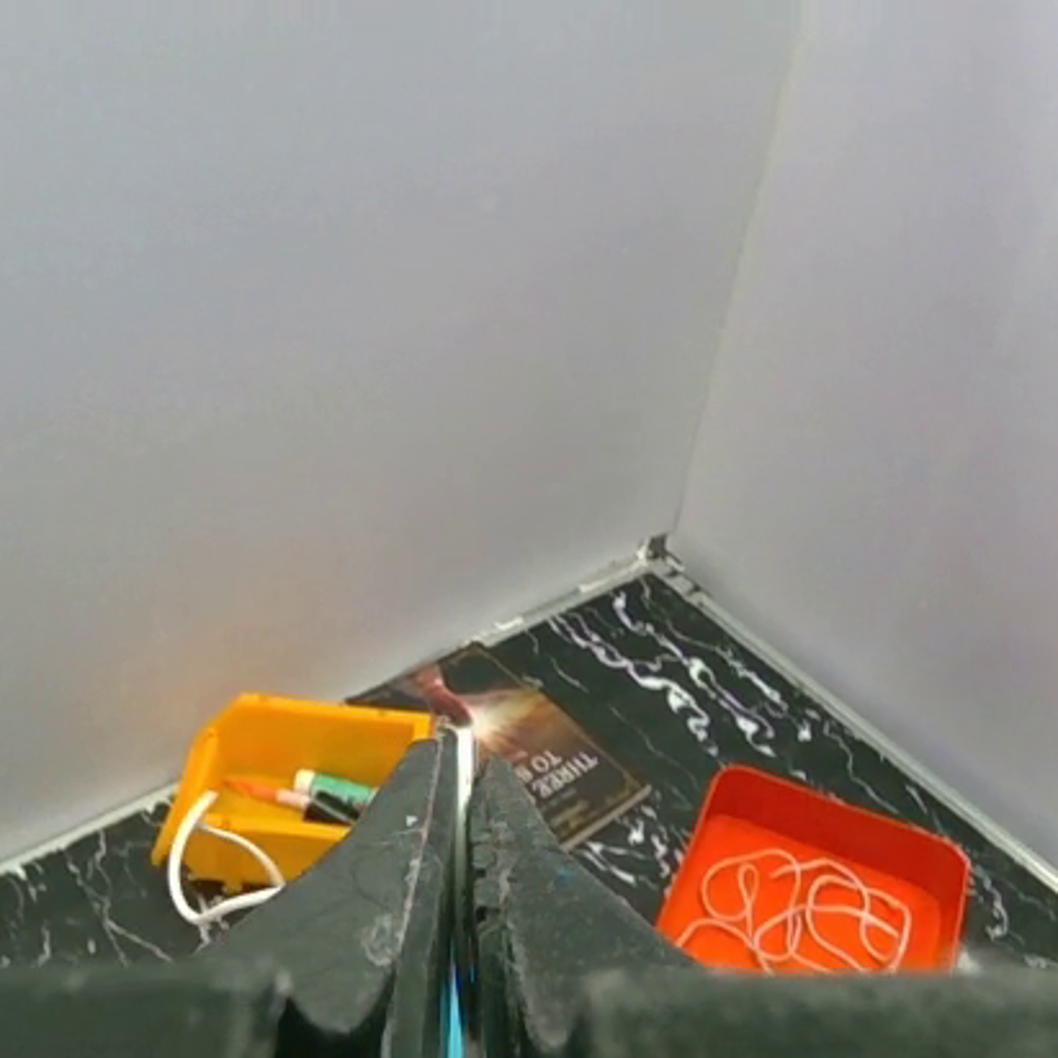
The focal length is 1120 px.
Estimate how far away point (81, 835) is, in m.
0.808
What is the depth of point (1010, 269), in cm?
74.5
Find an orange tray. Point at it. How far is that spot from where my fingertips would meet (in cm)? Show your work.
Where the fingertips would meet: at (459, 761), depth ≈ 14.9 cm
Orange tray: at (765, 812), depth ≈ 83.5 cm
Forward = object depth - fingertip depth = 83.5 - 14.9 = 68.6 cm
Right of the fingertips ≈ 21.9 cm
Down from the fingertips ≈ 12.0 cm
Straight-line distance = sqrt(forward^2 + right^2 + down^2) = sqrt(68.6^2 + 21.9^2 + 12.0^2) = 73.0 cm
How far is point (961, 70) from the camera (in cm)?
72.6
